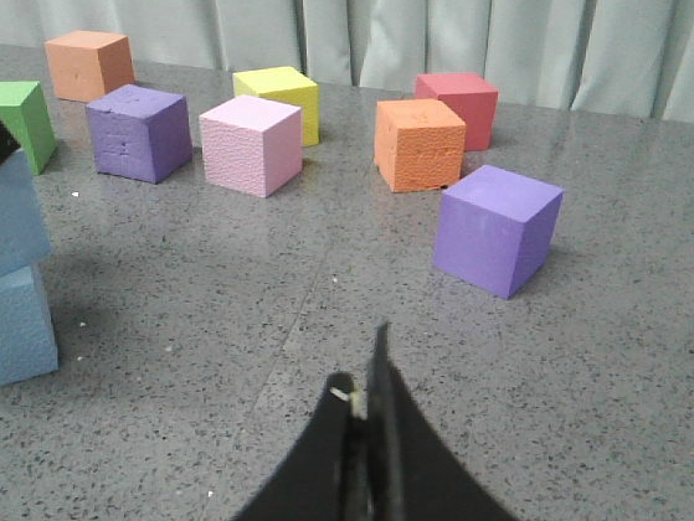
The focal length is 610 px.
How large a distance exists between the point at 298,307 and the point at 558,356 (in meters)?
0.16

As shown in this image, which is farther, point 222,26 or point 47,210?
point 222,26

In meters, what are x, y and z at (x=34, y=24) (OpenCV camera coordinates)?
(-0.417, -0.316, 0.822)

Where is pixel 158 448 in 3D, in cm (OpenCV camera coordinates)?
(-9.1, 9.0, 29.8)

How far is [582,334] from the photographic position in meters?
0.38

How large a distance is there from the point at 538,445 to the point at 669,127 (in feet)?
1.68

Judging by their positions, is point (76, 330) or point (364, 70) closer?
point (76, 330)

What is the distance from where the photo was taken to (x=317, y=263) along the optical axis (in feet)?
1.42

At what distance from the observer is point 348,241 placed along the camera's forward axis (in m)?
0.46

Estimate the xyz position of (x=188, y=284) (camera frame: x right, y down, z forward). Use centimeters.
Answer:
(-10.5, 1.6, 40.6)

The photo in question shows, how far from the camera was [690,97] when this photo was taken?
0.68 m

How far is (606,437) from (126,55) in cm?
61.2

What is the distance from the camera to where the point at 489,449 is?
0.30 m

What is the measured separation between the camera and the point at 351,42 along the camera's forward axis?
2.442ft

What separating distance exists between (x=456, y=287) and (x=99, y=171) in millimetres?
325

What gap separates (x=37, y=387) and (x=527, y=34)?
1.980 ft

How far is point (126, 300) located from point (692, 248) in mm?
411

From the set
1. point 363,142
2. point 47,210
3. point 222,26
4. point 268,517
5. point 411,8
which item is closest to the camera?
point 268,517

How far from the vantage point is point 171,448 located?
299mm

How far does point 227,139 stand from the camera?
491 millimetres

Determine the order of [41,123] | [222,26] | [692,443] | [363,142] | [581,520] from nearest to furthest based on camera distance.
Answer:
[581,520], [692,443], [41,123], [363,142], [222,26]

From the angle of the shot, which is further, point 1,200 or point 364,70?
point 364,70

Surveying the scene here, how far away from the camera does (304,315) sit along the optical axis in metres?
0.38
